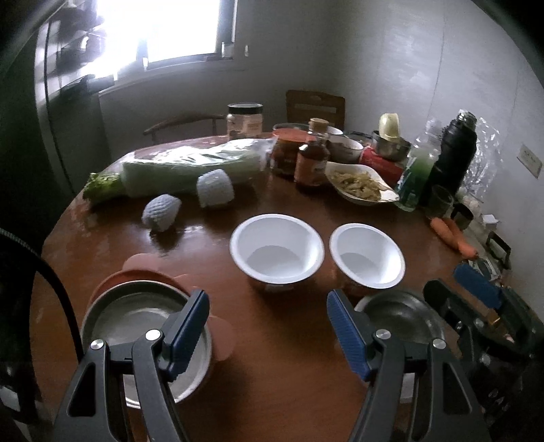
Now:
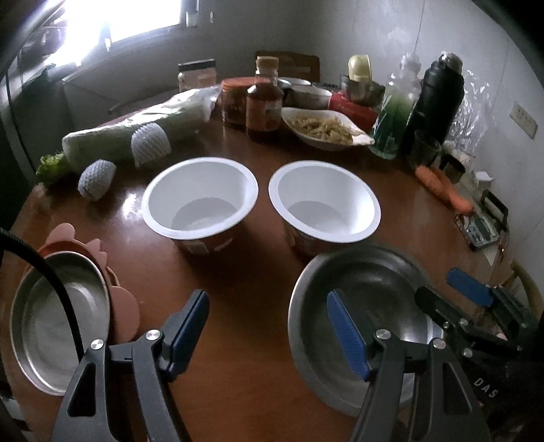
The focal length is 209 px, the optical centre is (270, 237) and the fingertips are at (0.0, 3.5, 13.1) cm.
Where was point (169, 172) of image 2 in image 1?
[249, 224]
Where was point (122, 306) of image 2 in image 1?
[220, 334]
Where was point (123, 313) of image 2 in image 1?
[220, 340]
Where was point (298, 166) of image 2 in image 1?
[348, 227]
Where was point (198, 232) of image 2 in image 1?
[281, 278]
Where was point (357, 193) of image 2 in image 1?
[389, 250]
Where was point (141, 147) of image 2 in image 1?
[209, 190]
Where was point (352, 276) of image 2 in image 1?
[382, 311]
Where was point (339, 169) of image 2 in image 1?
[376, 230]
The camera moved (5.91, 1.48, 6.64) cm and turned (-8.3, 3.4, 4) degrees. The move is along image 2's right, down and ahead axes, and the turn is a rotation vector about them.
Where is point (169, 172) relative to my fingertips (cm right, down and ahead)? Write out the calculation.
In image 1: (249, 224)
Lens distortion: too large to triangulate
Depth ≈ 19.2 cm
Right of the camera ≈ -10.5 cm
Down from the camera ≈ -6.7 cm
From the fingertips = (right, down, depth) - fingertips = (-10.5, -6.7, 19.2) - (0.0, 3.5, 13.1) = (-10.5, -10.2, 6.1) cm
Between the fingers? no
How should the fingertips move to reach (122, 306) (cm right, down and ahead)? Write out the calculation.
In image 1: (220, 334)
Lens distortion: too large to triangulate
Depth ≈ 12.4 cm
Right of the camera ≈ -11.3 cm
Down from the camera ≈ 5.3 cm
From the fingertips = (right, down, depth) - fingertips = (-11.3, 5.3, 12.4) - (0.0, 3.5, 13.1) = (-11.3, 1.8, -0.7) cm
Between the fingers? no
